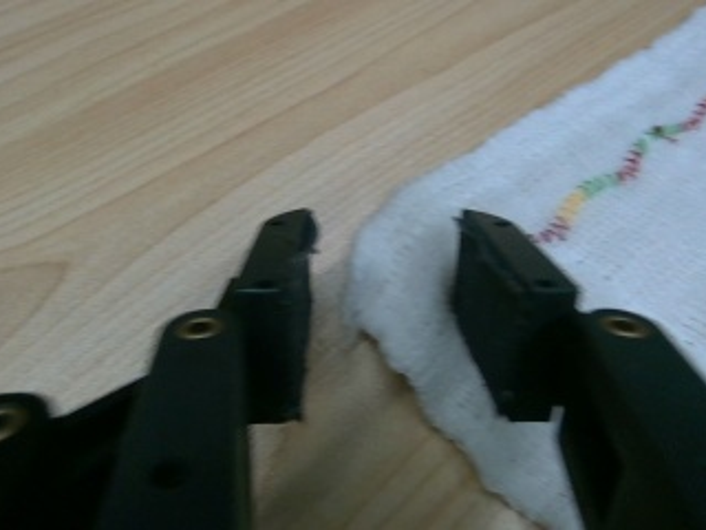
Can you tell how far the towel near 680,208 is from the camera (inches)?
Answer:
5.0
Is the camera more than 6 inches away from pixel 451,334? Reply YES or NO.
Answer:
NO
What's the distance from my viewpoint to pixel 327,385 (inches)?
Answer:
3.9
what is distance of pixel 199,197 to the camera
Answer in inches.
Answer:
4.7
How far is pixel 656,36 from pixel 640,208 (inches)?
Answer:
2.9
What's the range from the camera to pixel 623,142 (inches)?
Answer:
5.3
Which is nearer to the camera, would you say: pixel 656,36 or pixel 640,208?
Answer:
pixel 640,208
